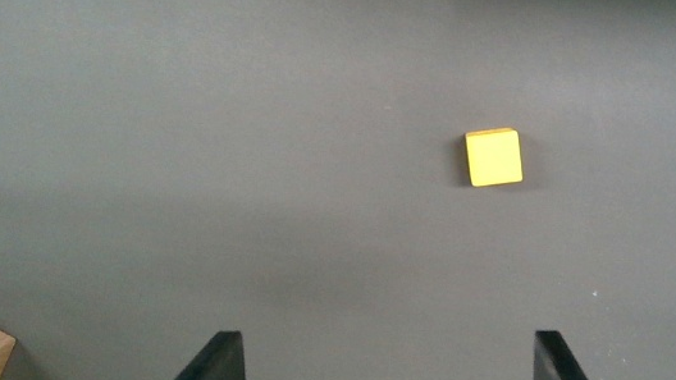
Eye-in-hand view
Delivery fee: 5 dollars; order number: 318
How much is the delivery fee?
5 dollars
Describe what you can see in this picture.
A yellow block sits on a plain grey surface, with two dark gripper fingers at the bottom edge and part of a light brown object in the lower left corner.
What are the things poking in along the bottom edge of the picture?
They are the two dark fingers of your gripper.
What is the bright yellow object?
It is a small block shaped like a cube.
check: width of the block @ (492,159) < 30 mm? Return a boolean.
False
